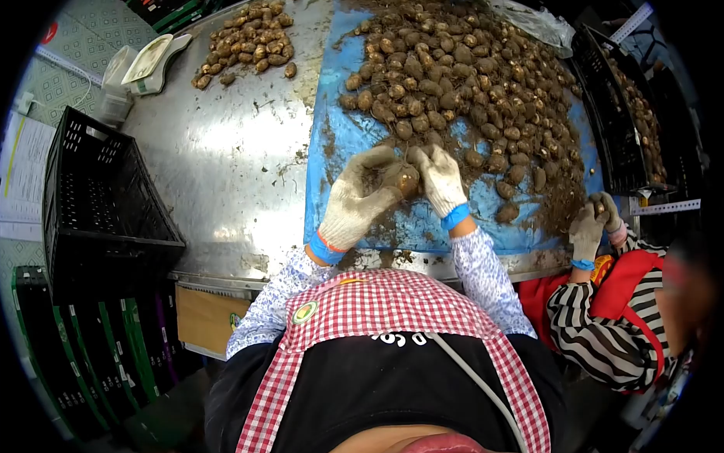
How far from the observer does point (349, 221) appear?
28.6 cm

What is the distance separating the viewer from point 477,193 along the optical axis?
0.52 m

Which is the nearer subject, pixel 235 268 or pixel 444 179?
pixel 444 179

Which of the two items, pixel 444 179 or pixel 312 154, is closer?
pixel 444 179

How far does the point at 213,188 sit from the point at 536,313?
0.97m

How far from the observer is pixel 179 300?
0.75 m

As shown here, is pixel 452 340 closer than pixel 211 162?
Yes

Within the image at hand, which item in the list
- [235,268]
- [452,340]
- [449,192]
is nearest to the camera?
[452,340]

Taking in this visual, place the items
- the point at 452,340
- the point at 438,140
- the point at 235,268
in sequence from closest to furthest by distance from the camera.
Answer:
the point at 452,340, the point at 438,140, the point at 235,268

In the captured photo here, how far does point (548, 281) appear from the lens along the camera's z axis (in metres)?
0.52

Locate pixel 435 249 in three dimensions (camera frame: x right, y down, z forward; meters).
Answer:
(0.164, 0.050, 0.513)

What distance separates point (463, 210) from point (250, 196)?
478 millimetres

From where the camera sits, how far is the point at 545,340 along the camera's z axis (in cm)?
48.4

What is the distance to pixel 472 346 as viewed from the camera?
7.69 inches

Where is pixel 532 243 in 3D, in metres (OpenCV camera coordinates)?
(0.437, 0.044, 0.497)

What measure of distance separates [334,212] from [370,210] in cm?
4.4

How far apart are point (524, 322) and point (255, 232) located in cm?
57.3

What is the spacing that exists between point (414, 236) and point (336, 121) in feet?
1.08

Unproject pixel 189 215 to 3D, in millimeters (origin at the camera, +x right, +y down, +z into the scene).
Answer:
(-488, -31, 547)

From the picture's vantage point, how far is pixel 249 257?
531 mm

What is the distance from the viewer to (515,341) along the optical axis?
0.22 metres

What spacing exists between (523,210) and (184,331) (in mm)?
1323

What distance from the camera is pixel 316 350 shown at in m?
0.20
